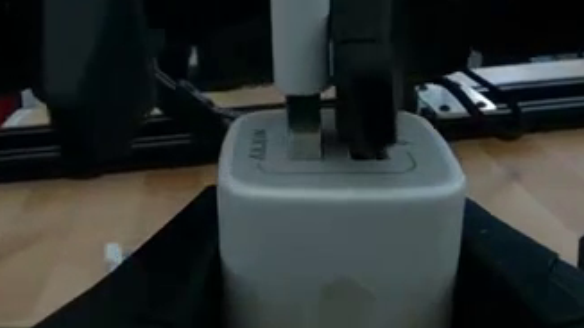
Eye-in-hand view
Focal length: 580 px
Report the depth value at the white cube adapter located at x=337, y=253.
3.0 inches
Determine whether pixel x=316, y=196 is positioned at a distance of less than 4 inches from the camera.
Yes
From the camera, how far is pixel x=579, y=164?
16.9 inches
